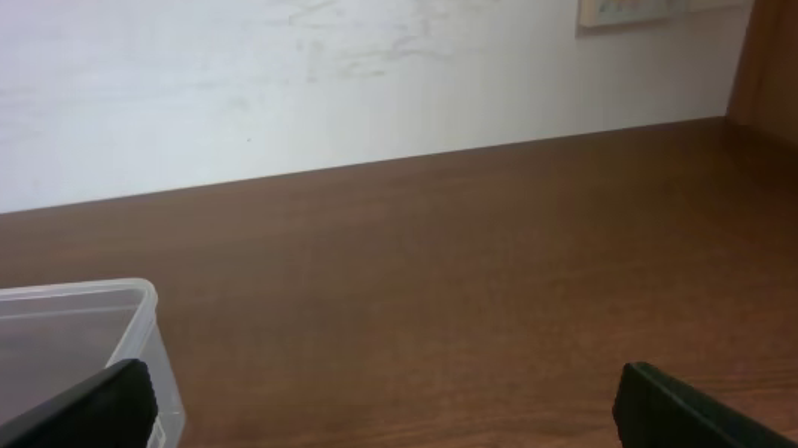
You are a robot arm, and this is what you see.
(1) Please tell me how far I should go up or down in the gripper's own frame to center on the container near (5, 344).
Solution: 115 mm down.
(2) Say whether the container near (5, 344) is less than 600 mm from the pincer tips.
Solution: Yep.
